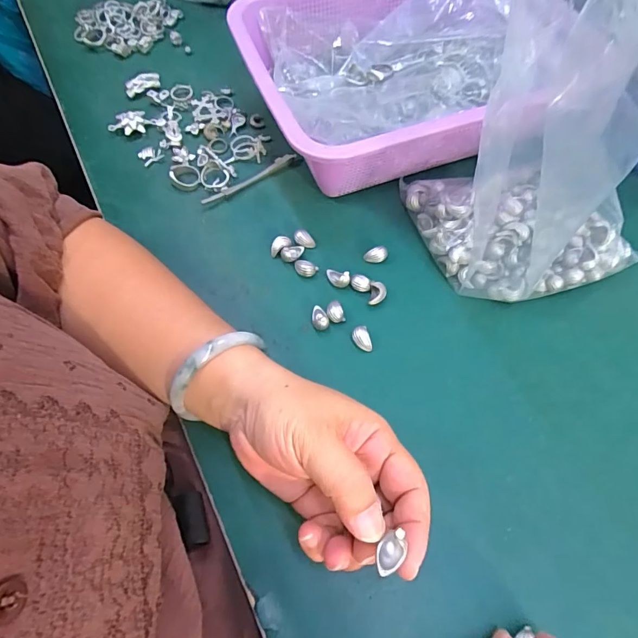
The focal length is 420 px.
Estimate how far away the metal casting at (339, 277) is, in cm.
34.2
